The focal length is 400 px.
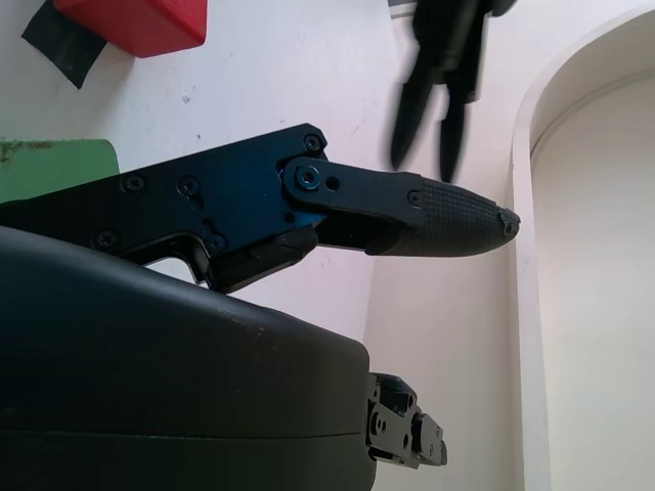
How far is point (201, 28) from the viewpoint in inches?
7.76

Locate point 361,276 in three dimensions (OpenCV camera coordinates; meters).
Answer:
(0.042, 0.050, 0.667)

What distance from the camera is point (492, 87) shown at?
90.7 cm

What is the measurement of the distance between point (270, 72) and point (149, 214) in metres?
0.326

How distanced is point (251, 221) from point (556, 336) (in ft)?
2.307

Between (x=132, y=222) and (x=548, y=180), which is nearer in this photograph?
(x=132, y=222)

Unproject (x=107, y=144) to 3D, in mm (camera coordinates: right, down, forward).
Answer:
(-82, -37, 144)

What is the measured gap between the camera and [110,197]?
0.241 feet

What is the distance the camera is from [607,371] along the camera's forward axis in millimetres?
619

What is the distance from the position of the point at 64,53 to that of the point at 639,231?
82.4cm

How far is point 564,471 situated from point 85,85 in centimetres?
72.5

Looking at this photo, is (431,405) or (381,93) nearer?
(431,405)

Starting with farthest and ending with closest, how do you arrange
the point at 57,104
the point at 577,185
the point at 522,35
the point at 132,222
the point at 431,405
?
the point at 522,35, the point at 577,185, the point at 431,405, the point at 57,104, the point at 132,222

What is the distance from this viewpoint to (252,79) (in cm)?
33.5

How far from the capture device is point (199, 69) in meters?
0.271

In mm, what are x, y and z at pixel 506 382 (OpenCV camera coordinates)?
(264, 211, 622)

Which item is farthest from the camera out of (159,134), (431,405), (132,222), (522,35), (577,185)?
(522,35)

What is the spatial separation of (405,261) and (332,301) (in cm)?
23.6

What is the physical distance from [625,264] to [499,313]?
23.4cm

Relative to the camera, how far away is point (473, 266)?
0.702m

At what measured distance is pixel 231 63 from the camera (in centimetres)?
30.7

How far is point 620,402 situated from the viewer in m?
0.599

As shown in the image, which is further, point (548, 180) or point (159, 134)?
point (548, 180)
